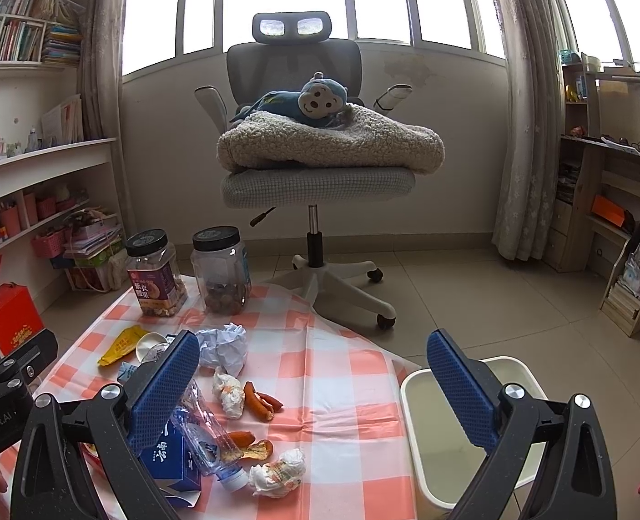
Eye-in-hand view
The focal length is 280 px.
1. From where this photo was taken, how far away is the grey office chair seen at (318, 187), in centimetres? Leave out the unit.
56.8
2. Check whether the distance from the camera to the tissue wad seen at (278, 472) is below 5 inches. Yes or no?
no
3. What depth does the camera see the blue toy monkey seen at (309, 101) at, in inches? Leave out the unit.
22.8
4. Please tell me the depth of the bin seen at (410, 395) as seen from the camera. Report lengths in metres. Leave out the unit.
0.364
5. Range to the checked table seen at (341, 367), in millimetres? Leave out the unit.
401
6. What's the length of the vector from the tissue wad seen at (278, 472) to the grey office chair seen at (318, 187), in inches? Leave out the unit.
19.9
